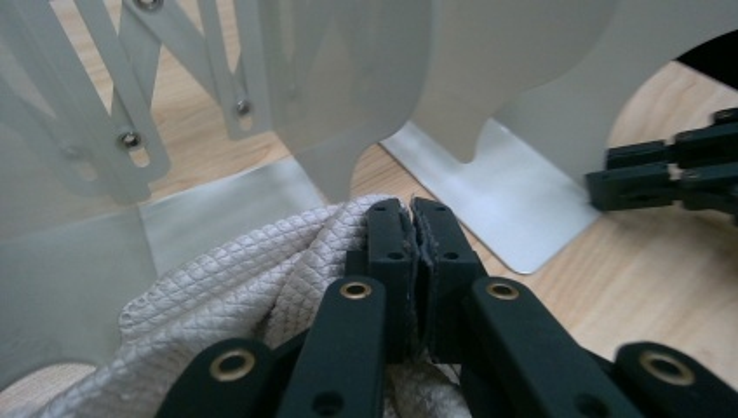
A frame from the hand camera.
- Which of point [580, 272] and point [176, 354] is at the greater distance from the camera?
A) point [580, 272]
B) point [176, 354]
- A) point [580, 272]
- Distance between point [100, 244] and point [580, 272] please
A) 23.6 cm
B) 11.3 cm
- A) 23.6 cm
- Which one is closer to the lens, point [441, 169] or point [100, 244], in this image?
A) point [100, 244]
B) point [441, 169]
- A) point [100, 244]
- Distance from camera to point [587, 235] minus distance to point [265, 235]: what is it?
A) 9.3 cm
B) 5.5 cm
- A) 9.3 cm
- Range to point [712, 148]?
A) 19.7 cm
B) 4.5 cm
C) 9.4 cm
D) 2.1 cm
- A) 19.7 cm
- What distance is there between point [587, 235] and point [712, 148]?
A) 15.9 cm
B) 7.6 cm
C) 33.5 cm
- B) 7.6 cm
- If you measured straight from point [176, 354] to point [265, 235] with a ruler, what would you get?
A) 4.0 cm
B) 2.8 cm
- A) 4.0 cm
